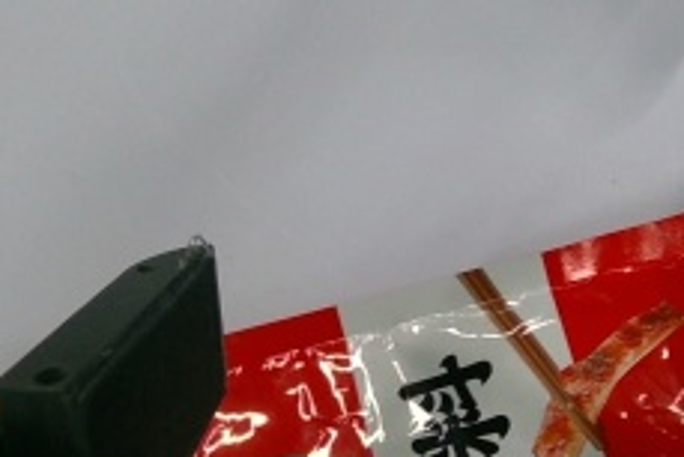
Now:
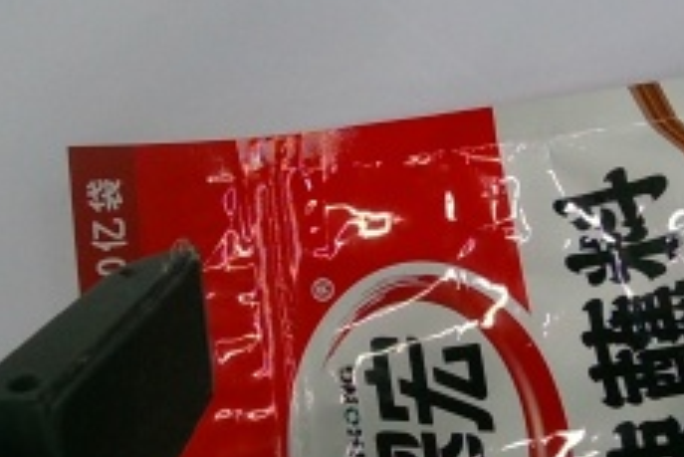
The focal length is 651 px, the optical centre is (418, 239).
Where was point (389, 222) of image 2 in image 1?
[253, 425]
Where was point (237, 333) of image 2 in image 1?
out of view
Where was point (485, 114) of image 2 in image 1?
[331, 313]
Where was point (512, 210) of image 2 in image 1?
[361, 401]
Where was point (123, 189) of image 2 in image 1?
hidden
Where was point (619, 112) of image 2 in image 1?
[451, 297]
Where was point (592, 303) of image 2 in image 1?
out of view
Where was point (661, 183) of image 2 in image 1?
[487, 368]
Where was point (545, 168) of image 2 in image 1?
[389, 359]
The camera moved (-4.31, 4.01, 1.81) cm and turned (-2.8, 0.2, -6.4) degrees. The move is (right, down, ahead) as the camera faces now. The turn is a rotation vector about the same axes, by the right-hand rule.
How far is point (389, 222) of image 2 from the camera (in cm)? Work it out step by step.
In image 1: (253, 425)
Lens distortion: small
With the camera's turn undone = (253, 425) rotated by (2.8, -0.2, 6.4) degrees = (235, 372)
Parallax in x = 235 − 389 = -154 px
Pixels from centre = 235 − 418 = -183 px
Depth = (focal length × move right − pixels from centre × move ahead) / parallax = (651 × (-4.31) − (-183) × 1.81) / (-154) = (-2805.81 − (-331.23)) / (-154) = -2474.58 / (-154) = 16.1 cm
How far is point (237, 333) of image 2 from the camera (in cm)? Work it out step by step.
In image 1: out of view, so can't triangulate
Depth ≈ 15.1 cm
